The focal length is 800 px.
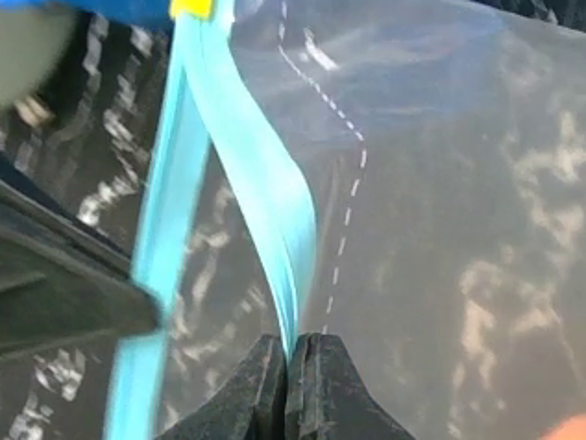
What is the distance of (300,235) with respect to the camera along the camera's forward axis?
5.83 inches

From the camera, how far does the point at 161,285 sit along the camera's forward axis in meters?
0.239

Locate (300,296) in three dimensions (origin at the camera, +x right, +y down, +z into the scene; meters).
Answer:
(0.001, 0.014, 0.141)

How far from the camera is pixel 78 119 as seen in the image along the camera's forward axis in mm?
646

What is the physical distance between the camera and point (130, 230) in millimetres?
580

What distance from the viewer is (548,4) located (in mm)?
428

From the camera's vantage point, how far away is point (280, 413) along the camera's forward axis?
12.5 cm

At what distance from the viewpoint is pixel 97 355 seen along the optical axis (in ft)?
1.885

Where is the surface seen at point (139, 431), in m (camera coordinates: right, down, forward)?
(-0.048, 0.067, 0.252)

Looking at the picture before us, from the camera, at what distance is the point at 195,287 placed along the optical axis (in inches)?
20.92

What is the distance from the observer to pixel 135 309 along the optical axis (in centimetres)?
23.7
